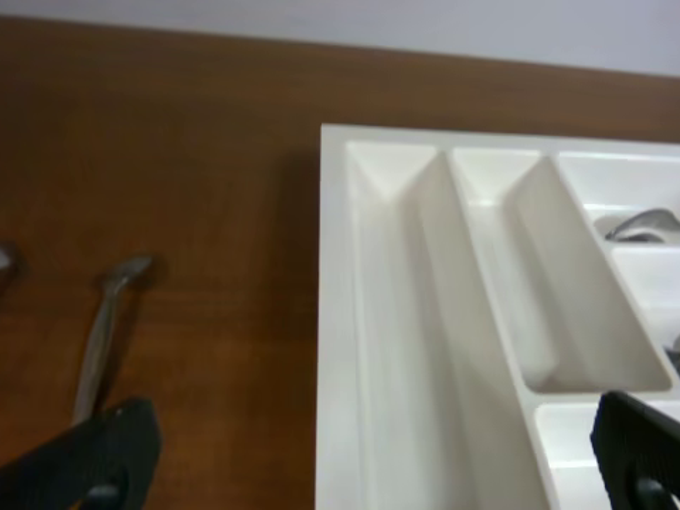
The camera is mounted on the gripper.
When the surface at x=519, y=170 and the surface at x=220, y=333 are compared by distance to the camera, the closer is the surface at x=220, y=333.
